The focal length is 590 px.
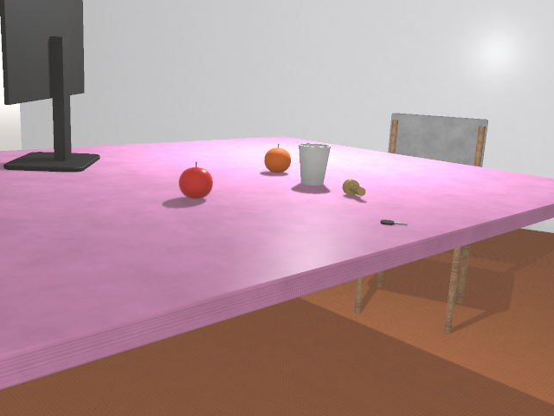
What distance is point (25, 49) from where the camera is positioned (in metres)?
1.096

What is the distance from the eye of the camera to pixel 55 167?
1233mm

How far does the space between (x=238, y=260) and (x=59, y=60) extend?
792mm

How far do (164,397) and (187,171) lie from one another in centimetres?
106.0

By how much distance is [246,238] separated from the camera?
0.812m

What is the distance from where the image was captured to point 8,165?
1226 millimetres

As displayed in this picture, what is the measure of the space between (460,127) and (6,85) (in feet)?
6.839

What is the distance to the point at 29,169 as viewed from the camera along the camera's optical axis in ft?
4.029

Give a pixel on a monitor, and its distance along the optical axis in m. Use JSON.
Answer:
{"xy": [45, 72], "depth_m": 1.227}

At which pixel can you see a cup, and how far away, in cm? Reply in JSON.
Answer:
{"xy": [313, 162], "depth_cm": 121.9}

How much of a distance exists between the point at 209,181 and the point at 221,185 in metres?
0.156

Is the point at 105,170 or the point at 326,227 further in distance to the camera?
the point at 105,170

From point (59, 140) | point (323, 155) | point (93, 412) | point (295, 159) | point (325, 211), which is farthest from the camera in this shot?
point (93, 412)

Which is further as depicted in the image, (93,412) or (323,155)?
(93,412)

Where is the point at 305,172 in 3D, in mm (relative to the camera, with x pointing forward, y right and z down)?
(1232, 60, -73)

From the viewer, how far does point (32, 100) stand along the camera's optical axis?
3.762 ft

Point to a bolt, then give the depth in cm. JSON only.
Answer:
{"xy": [352, 188], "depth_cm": 113.1}

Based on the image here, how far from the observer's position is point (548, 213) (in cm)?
116.5

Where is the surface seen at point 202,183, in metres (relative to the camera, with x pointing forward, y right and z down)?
(1.017, -0.130, -0.043)

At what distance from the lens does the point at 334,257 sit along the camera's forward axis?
749mm
